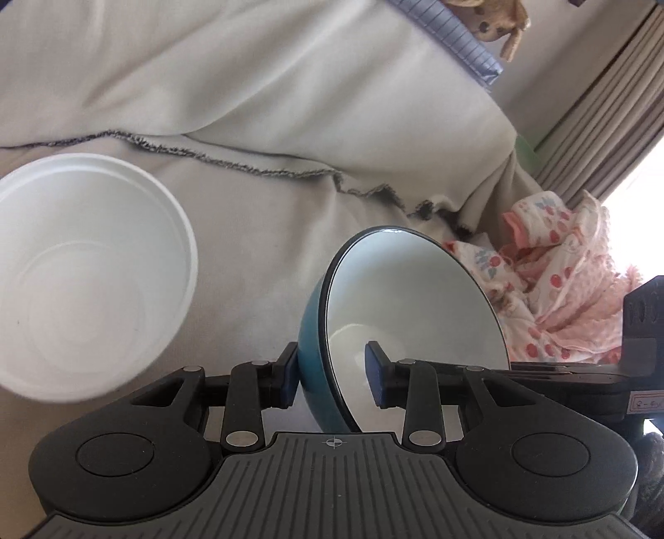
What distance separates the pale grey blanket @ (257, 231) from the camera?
298 mm
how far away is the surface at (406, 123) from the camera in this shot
441 mm
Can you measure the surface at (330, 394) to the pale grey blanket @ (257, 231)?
217 mm
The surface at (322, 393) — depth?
117 mm
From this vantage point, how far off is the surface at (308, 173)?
394 mm
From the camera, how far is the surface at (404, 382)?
102 mm
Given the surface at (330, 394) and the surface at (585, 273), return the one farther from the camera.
The surface at (585, 273)
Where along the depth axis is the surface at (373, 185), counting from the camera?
481 mm
